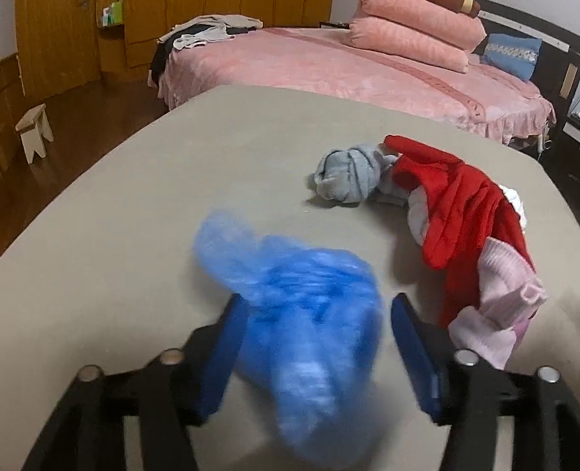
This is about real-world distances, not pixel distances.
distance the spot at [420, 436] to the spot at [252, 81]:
72.0 cm.
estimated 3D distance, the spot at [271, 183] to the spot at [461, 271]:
17.1 cm.
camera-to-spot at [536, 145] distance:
116.3 cm.
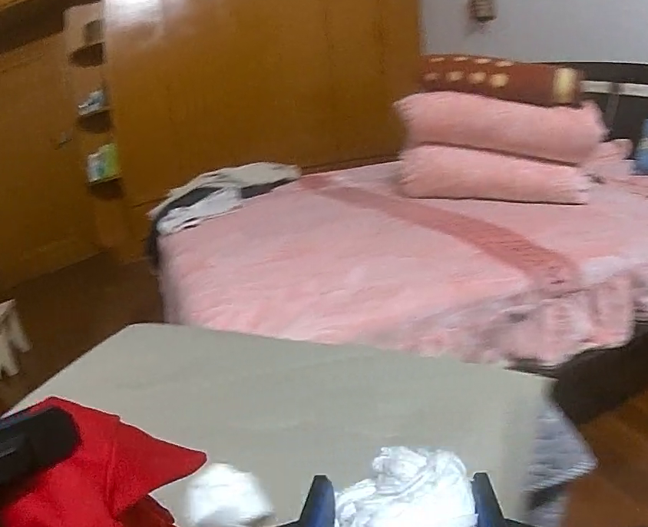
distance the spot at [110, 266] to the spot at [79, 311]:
83.1 cm.
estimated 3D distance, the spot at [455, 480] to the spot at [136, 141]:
327.8 cm.
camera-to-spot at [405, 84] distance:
355.1 cm.
